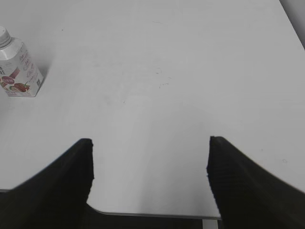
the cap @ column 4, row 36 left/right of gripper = left
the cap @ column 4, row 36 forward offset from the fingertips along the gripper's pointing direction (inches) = 11.1
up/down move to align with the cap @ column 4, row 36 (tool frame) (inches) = 0.8 up
